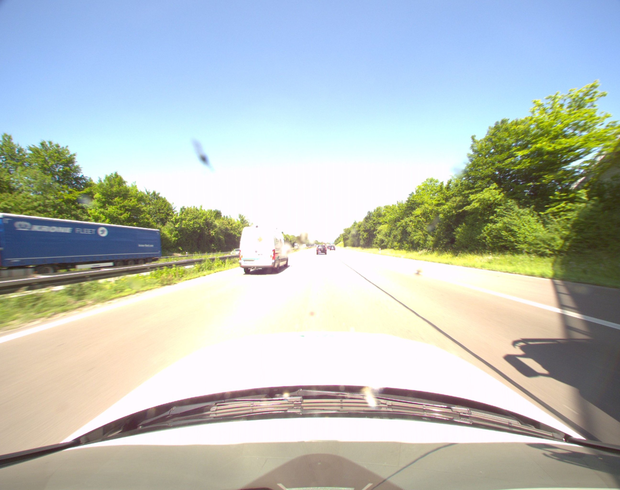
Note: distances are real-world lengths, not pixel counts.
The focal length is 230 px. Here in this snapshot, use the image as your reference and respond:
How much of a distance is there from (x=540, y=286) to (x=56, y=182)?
159 feet

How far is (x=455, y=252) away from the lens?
23.1 meters

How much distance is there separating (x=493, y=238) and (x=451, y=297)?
50.6 ft

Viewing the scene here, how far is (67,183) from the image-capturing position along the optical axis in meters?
33.9

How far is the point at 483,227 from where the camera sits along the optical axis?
1899 cm

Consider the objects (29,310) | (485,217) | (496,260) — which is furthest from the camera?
(485,217)

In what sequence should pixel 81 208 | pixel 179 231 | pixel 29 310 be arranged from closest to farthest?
1. pixel 29 310
2. pixel 81 208
3. pixel 179 231

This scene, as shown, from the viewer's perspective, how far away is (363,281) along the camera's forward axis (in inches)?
389

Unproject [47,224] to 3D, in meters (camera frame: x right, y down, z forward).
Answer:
(-18.40, -1.30, 16.00)

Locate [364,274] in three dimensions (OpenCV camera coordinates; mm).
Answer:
(2622, 1596, 12068)

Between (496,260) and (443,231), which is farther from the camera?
(443,231)

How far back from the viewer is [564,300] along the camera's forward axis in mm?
6155

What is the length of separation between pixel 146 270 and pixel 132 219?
36.2 metres

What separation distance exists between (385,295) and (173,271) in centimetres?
992

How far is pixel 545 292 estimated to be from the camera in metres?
7.22

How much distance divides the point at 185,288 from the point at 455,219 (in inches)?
1039

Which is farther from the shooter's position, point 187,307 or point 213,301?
point 213,301

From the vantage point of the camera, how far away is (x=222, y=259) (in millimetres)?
17698

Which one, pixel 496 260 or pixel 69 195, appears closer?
pixel 496 260

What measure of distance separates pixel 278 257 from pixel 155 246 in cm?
2086

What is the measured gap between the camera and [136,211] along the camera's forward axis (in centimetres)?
3663

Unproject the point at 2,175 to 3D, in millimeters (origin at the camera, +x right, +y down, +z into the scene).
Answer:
(-39441, -8483, 29372)

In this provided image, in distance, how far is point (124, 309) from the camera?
5753 millimetres
